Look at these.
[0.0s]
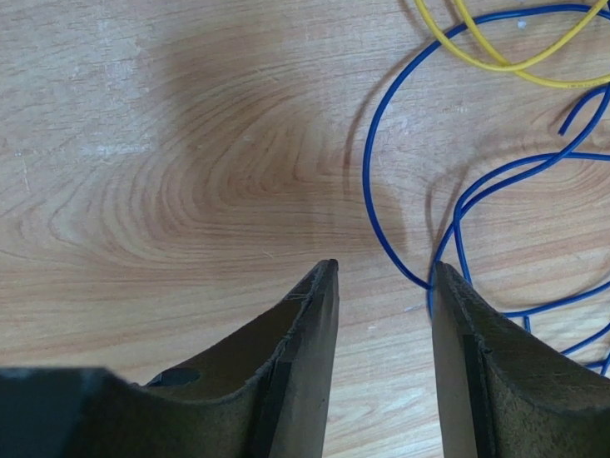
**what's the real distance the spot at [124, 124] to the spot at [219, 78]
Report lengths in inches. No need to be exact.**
Roughly 1 inch in a straight line.

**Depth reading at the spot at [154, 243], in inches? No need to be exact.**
It's roughly 6 inches from the lens.

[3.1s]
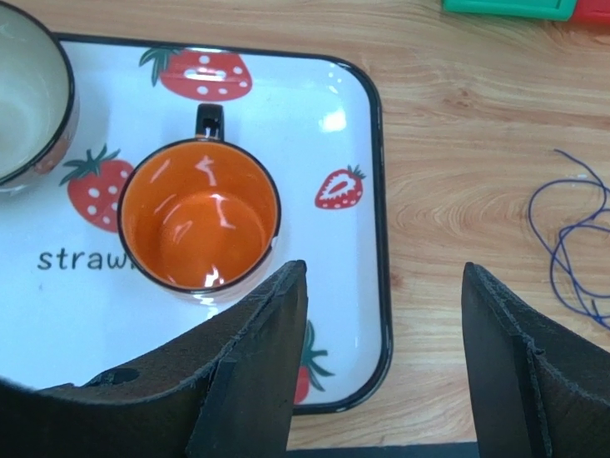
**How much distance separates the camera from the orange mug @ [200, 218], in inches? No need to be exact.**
15 inches.

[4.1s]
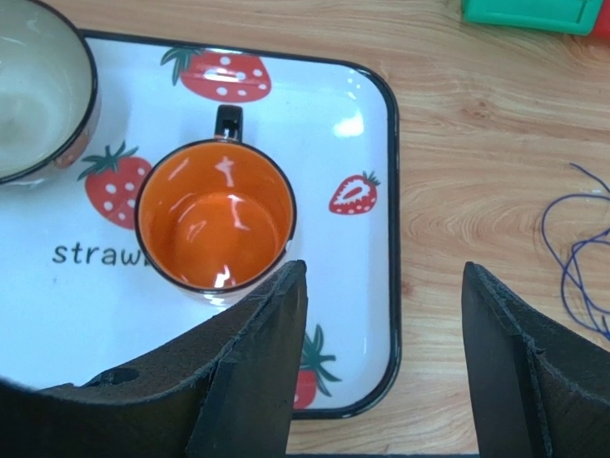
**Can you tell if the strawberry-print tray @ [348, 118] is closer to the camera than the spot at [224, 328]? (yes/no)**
No

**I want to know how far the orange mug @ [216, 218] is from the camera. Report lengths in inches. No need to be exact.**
About 15 inches from the camera.

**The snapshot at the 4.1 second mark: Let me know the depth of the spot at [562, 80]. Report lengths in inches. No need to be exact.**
The camera is 18 inches from the spot at [562, 80].

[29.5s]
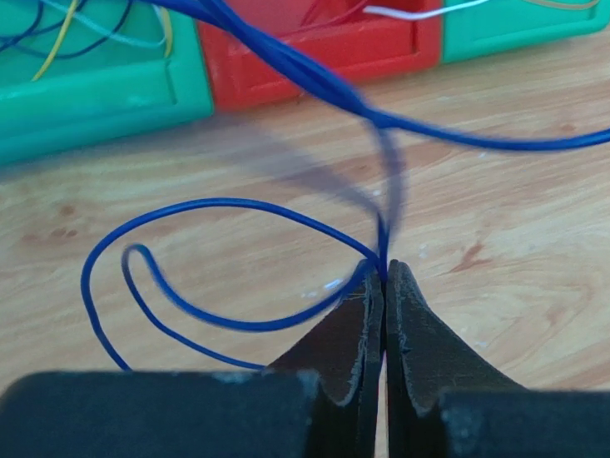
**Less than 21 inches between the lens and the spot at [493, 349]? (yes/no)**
Yes

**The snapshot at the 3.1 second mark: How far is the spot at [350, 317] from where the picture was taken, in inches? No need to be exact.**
Looks like 15 inches.

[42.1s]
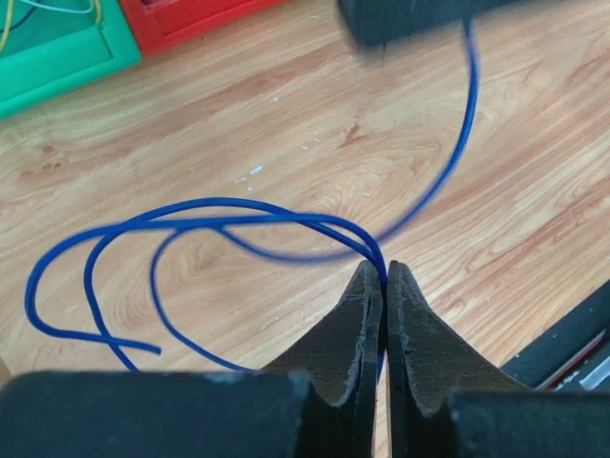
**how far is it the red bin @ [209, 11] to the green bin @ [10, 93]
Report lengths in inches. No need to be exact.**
Somewhere around 5 inches.

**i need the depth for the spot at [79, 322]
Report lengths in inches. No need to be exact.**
Estimated at 13 inches.

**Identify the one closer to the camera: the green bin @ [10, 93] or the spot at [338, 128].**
The green bin @ [10, 93] is nearer.

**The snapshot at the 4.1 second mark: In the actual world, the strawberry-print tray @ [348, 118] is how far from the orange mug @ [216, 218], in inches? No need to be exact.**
About 5 inches, straight-line.

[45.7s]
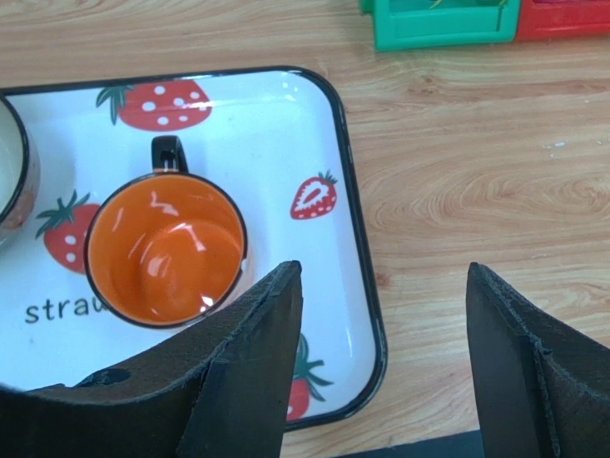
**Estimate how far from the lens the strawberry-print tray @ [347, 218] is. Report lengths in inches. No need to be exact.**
16 inches or so.

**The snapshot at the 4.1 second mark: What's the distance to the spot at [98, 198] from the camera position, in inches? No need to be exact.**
Around 16 inches.

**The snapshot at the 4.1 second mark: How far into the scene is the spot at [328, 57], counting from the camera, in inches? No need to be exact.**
Looks like 17 inches.

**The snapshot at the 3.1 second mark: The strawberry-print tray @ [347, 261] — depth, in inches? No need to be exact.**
Looks like 16 inches.

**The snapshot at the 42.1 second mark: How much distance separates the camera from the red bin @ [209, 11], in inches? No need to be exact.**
Around 14 inches.

